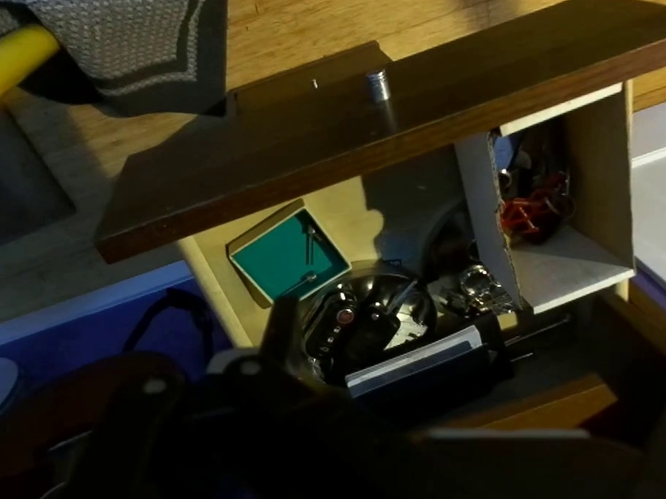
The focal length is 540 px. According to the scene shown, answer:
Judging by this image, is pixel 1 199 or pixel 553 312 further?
pixel 1 199

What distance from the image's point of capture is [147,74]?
1238mm

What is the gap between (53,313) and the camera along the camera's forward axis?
159.3 centimetres

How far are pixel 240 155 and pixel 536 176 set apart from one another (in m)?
0.23

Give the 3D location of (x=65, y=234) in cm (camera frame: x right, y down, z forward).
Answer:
(-73.3, -4.0, 148.2)

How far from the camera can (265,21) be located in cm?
127.7

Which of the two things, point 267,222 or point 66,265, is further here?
point 66,265

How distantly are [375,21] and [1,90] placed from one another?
0.84 m

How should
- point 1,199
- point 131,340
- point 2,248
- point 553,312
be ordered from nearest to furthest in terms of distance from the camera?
1. point 553,312
2. point 131,340
3. point 1,199
4. point 2,248

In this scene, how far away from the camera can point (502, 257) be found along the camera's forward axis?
1.327ft

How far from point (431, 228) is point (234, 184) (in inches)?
8.77

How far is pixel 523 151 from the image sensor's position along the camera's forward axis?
1.325 feet

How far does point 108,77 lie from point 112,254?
1.02 meters

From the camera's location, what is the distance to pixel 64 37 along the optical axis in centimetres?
103.5

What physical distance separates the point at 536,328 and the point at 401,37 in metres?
1.06

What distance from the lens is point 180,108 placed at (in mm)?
1340

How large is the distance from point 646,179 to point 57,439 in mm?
1341

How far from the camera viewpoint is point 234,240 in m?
0.42

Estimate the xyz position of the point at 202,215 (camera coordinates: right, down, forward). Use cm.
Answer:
(-7.0, -1.8, 28.8)

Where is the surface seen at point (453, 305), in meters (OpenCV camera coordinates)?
(0.112, 0.052, 0.495)

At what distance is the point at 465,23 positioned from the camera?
52.89 inches

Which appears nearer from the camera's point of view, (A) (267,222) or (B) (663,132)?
(A) (267,222)

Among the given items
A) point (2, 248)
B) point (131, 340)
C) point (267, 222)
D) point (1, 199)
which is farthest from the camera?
point (2, 248)
